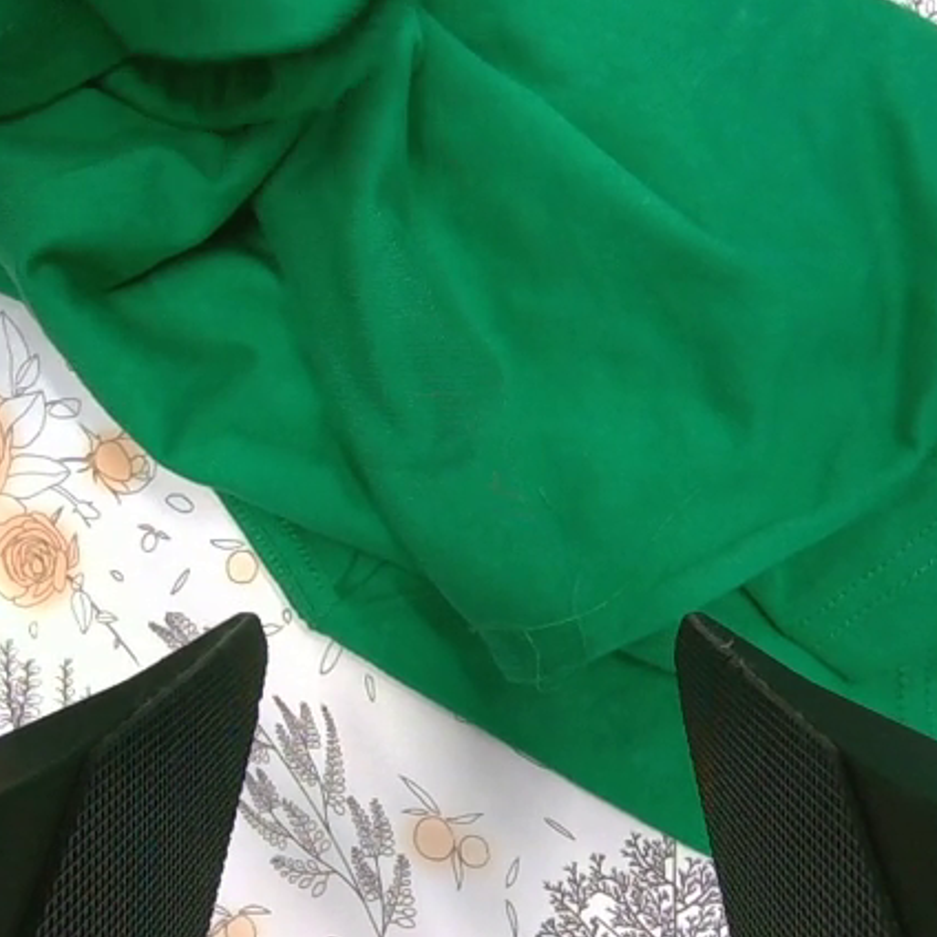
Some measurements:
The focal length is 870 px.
Is the green cloth at (566, 314) left or right of the gripper, and by how much in centimetres? Round it. 2 right
By how much should the gripper move forward to bring its tips level with the green cloth at (566, 314) in centimetres? Round it. 9
